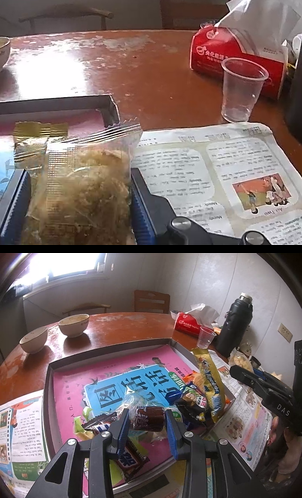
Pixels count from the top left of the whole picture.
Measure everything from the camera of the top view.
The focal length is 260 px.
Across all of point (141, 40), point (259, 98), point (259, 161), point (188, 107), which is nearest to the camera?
point (259, 161)

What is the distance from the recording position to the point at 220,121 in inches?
13.79

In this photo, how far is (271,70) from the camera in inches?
15.02

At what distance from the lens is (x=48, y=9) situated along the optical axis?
1.118m

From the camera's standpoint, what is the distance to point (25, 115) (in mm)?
291

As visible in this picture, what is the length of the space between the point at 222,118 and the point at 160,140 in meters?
0.111

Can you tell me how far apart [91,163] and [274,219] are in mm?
207

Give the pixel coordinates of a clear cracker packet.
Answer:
(85,192)

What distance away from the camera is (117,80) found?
1.427 ft

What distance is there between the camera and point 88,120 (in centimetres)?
29.3

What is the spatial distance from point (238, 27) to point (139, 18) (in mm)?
961

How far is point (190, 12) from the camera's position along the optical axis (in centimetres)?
109.7

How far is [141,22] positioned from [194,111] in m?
1.043

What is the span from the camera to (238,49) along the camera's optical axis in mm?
408

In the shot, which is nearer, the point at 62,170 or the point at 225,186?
the point at 62,170

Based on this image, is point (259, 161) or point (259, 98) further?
point (259, 98)

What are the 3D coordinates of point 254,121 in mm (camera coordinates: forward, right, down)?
(352, 154, 0)

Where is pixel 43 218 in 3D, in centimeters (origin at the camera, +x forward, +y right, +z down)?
(8.6, -3.9, 3.8)
